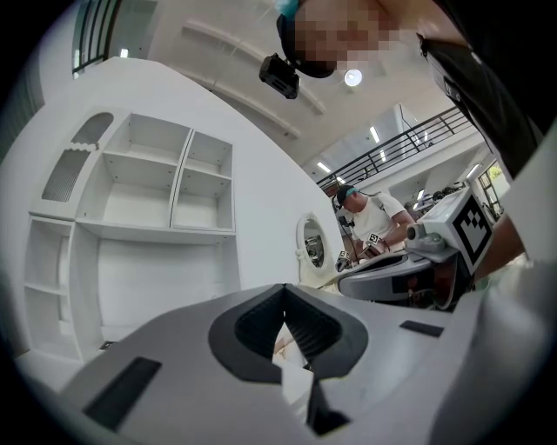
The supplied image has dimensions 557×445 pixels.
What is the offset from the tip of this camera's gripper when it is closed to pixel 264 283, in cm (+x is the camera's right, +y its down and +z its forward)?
(-12.4, 39.6, 77.7)

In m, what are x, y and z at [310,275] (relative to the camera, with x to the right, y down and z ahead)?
(0.285, 0.522, 1.182)

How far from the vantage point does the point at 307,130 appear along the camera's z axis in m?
4.158

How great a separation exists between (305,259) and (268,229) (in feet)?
1.511

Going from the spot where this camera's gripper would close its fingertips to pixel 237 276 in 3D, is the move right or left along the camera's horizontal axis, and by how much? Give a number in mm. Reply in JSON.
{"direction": "left", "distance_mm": 212}

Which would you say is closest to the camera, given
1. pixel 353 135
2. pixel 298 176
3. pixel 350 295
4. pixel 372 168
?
pixel 350 295

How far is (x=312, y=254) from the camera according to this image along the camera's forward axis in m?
1.470

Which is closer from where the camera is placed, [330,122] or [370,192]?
[370,192]

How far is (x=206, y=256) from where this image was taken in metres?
0.704

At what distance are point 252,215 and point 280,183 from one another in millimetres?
611

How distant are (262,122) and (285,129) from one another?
83.7cm

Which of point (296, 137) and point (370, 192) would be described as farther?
point (296, 137)

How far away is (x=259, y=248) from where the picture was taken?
970 mm

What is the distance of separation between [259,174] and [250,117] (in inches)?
149.75

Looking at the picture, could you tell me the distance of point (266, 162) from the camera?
141.2 cm

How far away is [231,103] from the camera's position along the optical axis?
9.834 feet

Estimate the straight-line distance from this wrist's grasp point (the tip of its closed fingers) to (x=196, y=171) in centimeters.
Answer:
69.8

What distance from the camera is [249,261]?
0.873m

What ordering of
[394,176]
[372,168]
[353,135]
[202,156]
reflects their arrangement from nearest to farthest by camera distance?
[202,156], [394,176], [372,168], [353,135]

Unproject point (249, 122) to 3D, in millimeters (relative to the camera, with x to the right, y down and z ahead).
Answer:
(-408, -1298, 1469)

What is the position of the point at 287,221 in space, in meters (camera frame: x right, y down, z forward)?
(0.073, -0.002, 1.309)

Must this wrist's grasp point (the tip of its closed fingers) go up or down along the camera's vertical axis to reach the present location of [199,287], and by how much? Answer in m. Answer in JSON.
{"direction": "down", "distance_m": 0.313}

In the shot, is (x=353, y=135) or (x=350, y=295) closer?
(x=350, y=295)

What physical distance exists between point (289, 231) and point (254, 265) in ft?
1.686

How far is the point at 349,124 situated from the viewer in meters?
3.493

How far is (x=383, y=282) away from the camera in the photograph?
10.2 centimetres

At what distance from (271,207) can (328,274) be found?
972 millimetres
